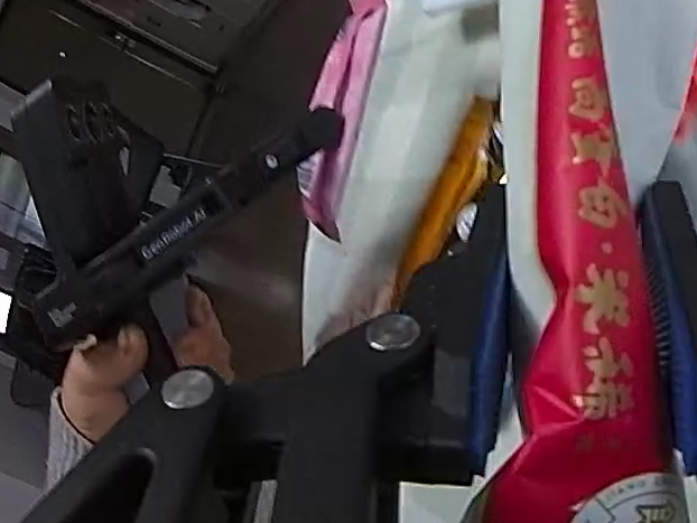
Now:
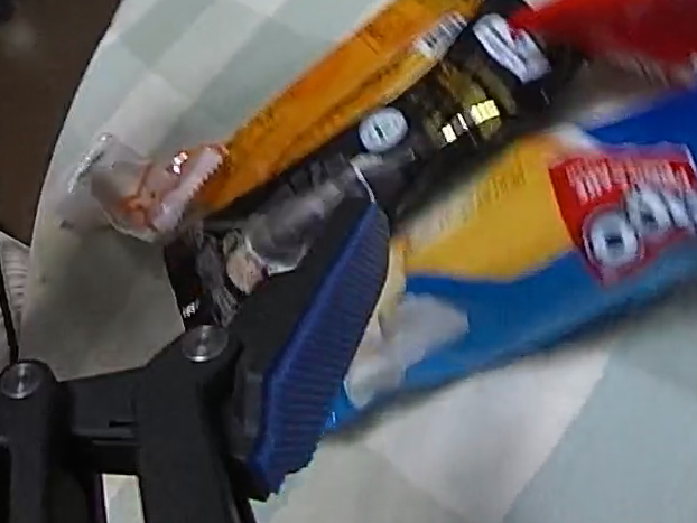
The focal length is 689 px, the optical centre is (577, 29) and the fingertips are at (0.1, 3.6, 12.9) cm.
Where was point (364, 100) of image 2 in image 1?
[458, 206]
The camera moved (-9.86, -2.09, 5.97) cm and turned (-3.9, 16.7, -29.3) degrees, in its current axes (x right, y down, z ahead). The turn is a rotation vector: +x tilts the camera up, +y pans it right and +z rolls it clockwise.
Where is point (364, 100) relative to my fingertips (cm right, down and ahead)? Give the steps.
In image 1: (458, 206)
Lens distortion: small
With the camera's turn undone = (458, 206) rotated by (3.9, -16.7, 29.3) degrees = (175, 33)
Disparity in x = 175 - 364 = -189 px
Pixels from centre = 175 - 577 = -402 px
Depth = (focal length * move right - pixels from centre * move ahead) / disparity = (689 * (-9.86) - (-402) * 5.97) / (-189) = (-6793.54 - (-2399.94)) / (-189) = -4393.6 / (-189) = 23.2 cm
Right of the camera ~ -7.5 cm
Down from the camera ~ 2.5 cm
Offset = (right, down, depth) - fingertips = (-7.5, 2.5, 23.2) - (0.1, 3.6, 12.9) = (-7.6, -1.1, 10.3) cm
Between the fingers? no
